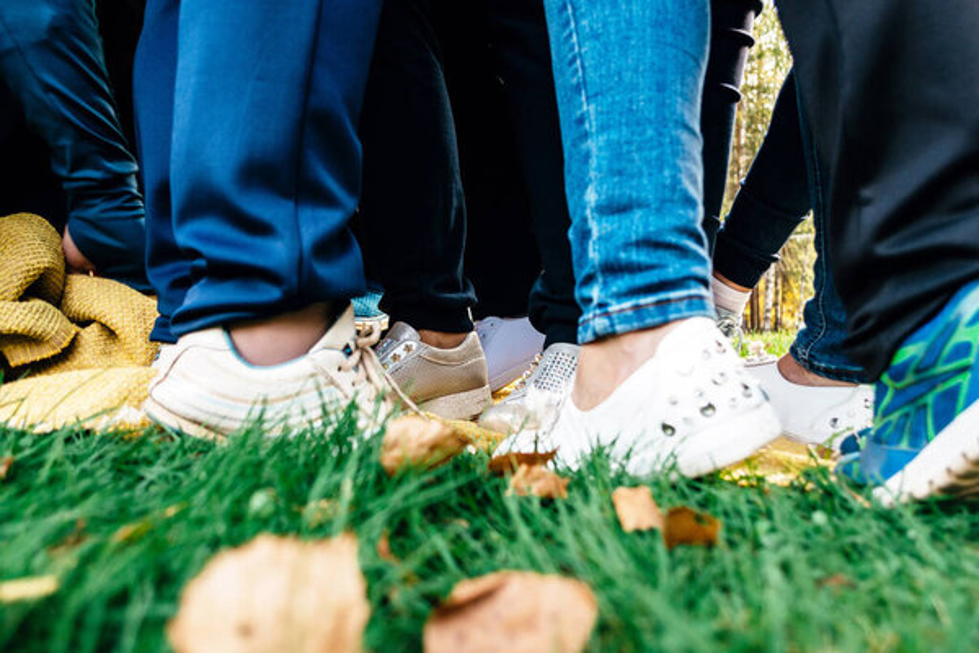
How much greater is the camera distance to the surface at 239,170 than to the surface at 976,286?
From the camera, the surface at 239,170 is more distant than the surface at 976,286 by 6.3 inches.
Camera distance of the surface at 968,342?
The scene depth at the surface at 968,342 is 21.2 inches.
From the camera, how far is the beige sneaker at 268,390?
The beige sneaker at 268,390 is at a depth of 27.6 inches.
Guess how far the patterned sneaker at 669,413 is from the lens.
The z-distance from the camera to the patterned sneaker at 669,413 is 24.2 inches.
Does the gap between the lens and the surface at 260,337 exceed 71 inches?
no
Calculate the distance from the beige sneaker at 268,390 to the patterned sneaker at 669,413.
The patterned sneaker at 669,413 lies at a distance from the beige sneaker at 268,390 of about 14.1 inches.
